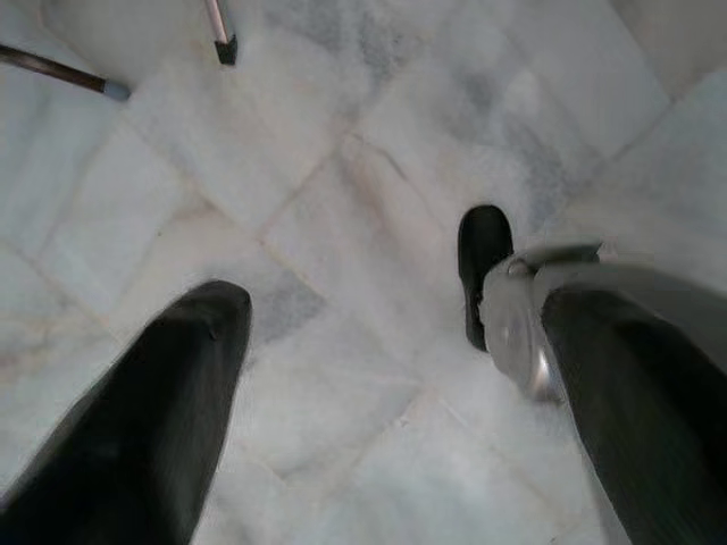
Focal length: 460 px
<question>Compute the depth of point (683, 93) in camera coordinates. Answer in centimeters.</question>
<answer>57.7 centimeters</answer>
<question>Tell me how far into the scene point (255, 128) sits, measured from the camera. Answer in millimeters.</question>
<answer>631 millimeters</answer>
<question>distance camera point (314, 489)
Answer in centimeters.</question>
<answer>66.1 centimeters</answer>
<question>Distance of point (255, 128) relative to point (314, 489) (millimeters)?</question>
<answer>515 millimeters</answer>
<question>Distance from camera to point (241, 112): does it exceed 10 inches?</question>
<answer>yes</answer>
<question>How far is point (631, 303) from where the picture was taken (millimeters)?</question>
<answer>82 millimeters</answer>
